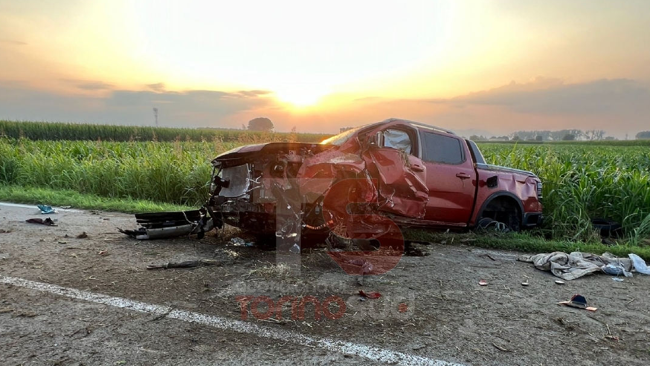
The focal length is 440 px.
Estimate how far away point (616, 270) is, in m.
5.445
